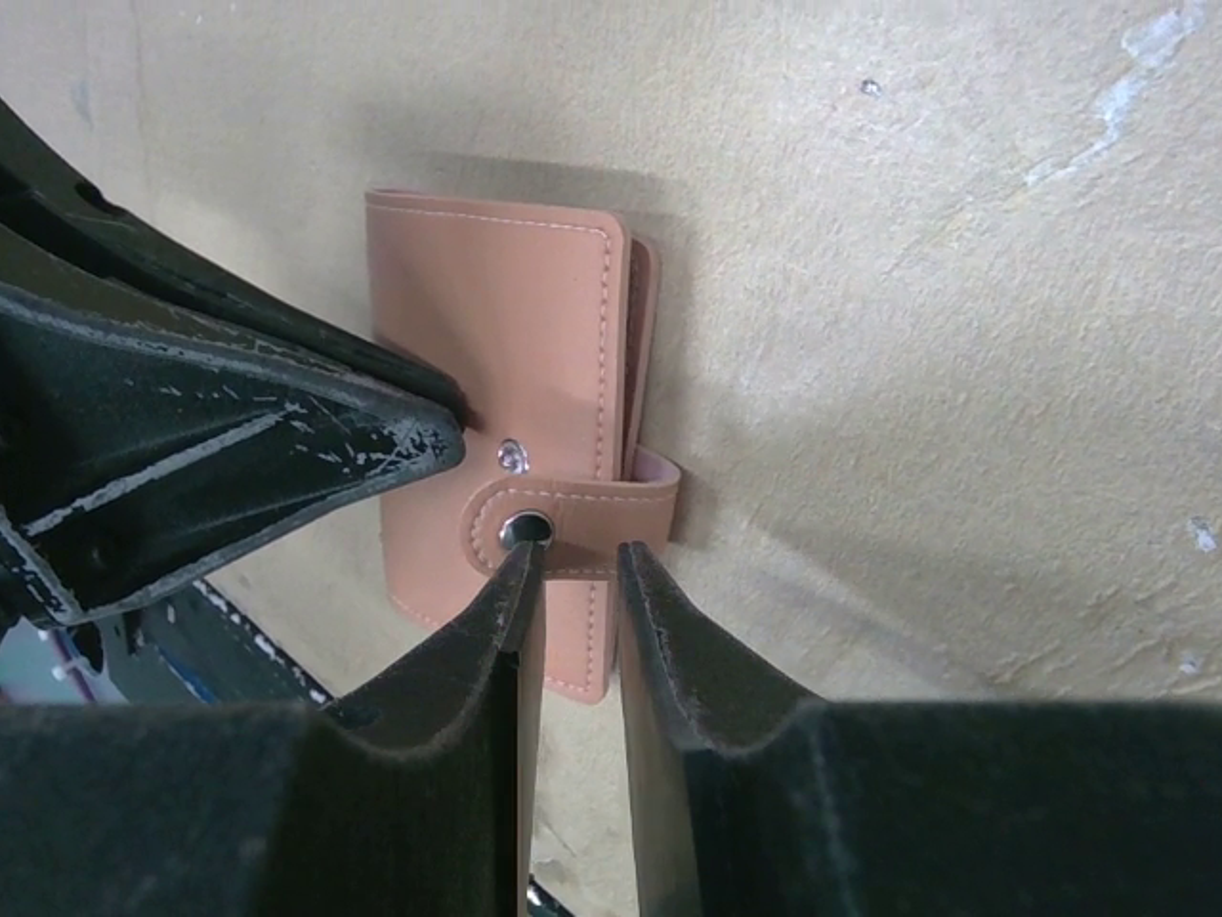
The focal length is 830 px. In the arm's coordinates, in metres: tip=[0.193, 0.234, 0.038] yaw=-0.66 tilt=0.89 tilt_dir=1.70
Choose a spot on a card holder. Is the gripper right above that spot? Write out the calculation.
Card holder: at (514, 285)
Where the gripper would land: (641, 528)
Gap right in the picture ≈ -0.028 m
Gap up in the picture ≈ 0.046 m
Picture right, in the arm's axes = (cos(yaw), sin(yaw)) = (cos(-0.66), sin(-0.66)) = (0.790, -0.613)
Picture up, in the arm's axes = (-sin(yaw), cos(yaw)) = (0.613, 0.790)
Move = gap right * picture right + gap up * picture up = -0.028 * (0.790, -0.613) + 0.046 * (0.613, 0.790) = (0.006, 0.054) m
Goal = tip + move = (0.193, 0.234) + (0.006, 0.054) = (0.199, 0.288) m
Length of the move = sqrt(0.006^2 + 0.054^2) = 0.054 m
Lined up (within 0.02 m)? 0.054 >= 0.02, so no
